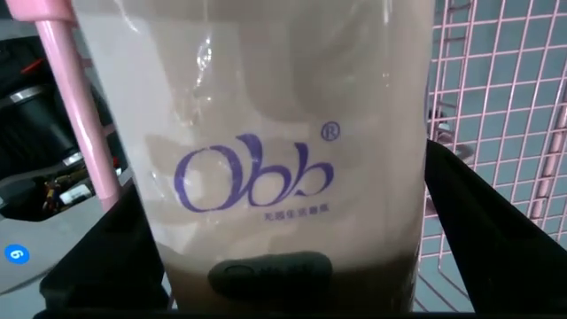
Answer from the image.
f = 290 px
The actual distance between the point at x=34, y=93 and the point at x=66, y=159 is close to 138mm.
Looking through the camera, the point at x=34, y=93 is about 552mm away.
The range from the camera to the point at x=70, y=175 is 687mm.
The estimated depth of the point at x=66, y=159 from the camera is 600mm.
